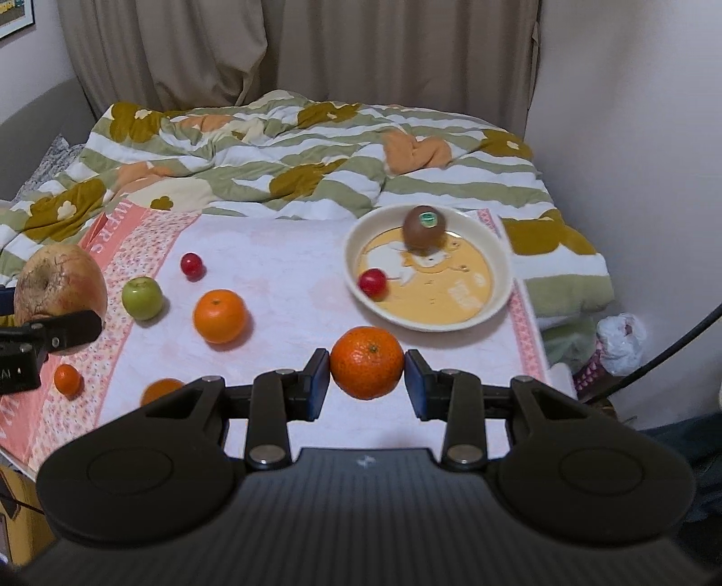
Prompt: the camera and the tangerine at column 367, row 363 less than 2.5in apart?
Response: No.

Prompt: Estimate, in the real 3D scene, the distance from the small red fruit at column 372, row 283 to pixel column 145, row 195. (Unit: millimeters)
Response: Around 765mm.

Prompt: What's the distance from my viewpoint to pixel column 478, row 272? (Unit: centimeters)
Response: Around 39.7cm.

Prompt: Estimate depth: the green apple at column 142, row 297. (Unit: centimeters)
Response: Around 32.0cm.

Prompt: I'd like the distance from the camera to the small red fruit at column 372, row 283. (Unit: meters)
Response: Around 0.353m.

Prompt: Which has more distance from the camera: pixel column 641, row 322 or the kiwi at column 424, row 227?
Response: Pixel column 641, row 322.

